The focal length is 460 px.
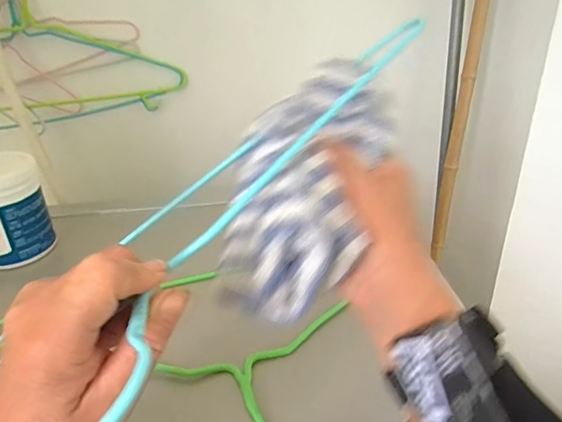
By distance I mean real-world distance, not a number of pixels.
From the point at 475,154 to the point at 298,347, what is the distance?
1.859 ft

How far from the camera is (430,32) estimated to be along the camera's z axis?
77.1cm

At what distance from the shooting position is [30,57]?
30.03 inches

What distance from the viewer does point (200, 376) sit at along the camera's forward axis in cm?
39.6

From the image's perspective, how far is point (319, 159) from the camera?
0.898 ft

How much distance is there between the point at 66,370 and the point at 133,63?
2.261 ft

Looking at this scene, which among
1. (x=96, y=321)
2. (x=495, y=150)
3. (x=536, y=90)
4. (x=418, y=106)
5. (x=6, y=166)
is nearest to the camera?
(x=96, y=321)

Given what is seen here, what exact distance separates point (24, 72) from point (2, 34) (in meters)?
0.069

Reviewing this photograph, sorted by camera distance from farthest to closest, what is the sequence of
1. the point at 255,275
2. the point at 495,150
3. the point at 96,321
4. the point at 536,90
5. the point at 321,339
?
1. the point at 495,150
2. the point at 536,90
3. the point at 321,339
4. the point at 255,275
5. the point at 96,321

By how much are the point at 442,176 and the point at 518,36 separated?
0.234 meters

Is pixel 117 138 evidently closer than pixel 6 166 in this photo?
No

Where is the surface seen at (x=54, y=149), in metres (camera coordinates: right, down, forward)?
(-0.381, -0.103, 0.782)

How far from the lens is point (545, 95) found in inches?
23.93

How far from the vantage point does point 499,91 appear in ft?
2.360

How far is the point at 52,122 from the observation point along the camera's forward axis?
0.779 metres

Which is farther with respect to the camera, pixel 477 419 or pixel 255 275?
pixel 255 275

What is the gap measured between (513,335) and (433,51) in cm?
59.5

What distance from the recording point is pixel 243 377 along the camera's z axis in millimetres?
388

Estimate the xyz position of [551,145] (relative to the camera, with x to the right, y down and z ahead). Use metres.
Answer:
(0.399, -0.097, 0.658)

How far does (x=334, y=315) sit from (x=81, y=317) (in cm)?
29.1

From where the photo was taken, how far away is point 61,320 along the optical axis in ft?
0.646

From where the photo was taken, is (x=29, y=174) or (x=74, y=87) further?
(x=74, y=87)

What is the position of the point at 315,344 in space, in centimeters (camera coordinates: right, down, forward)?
(3.3, 12.6, 43.1)
